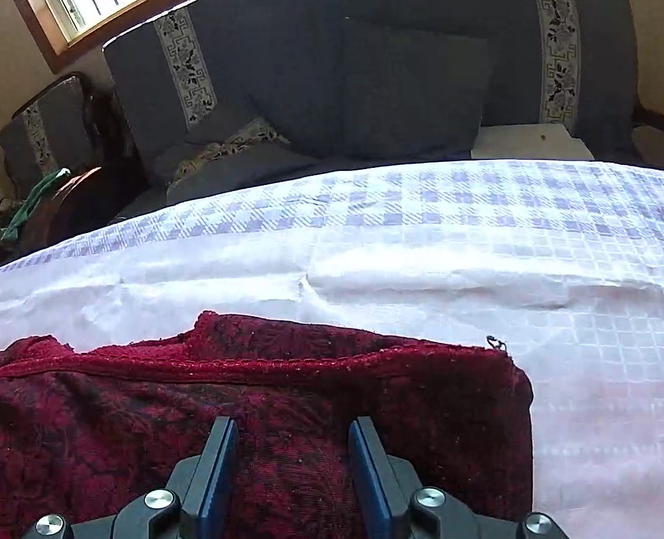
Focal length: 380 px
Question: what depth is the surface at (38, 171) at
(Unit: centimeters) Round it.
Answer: 115 centimeters

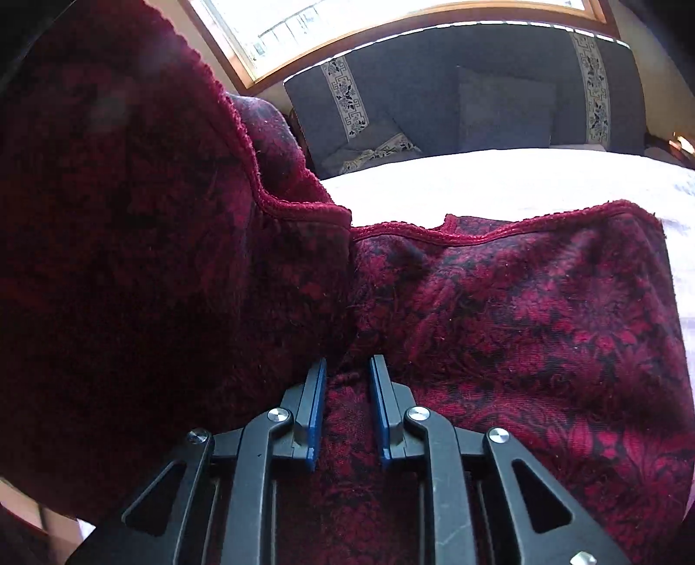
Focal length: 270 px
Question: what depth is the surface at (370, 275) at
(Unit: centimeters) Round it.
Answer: 12 centimeters

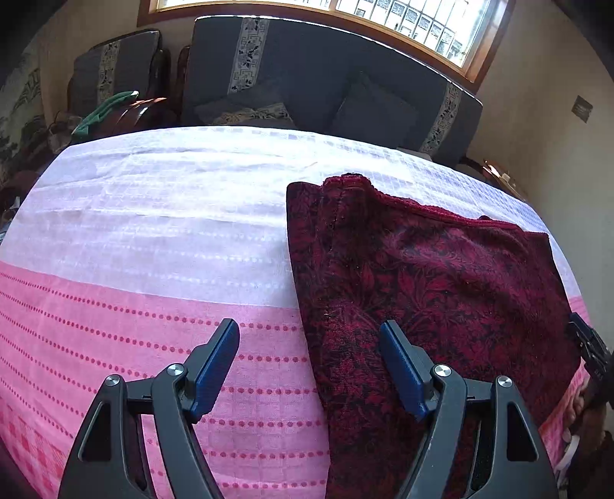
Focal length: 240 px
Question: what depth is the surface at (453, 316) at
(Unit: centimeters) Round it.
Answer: 12 centimeters

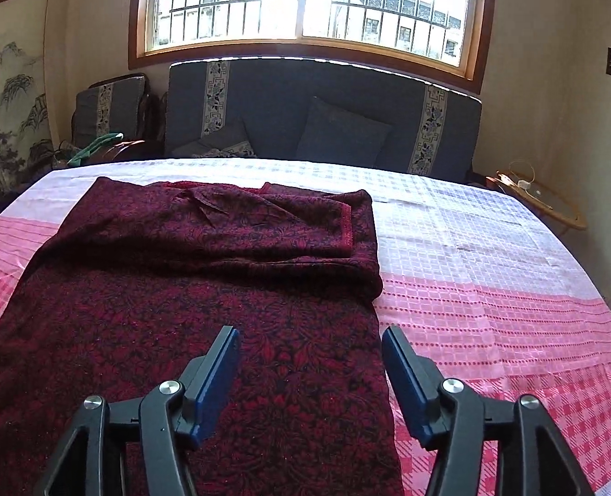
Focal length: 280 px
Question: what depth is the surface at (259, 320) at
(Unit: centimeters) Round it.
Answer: 23 centimeters

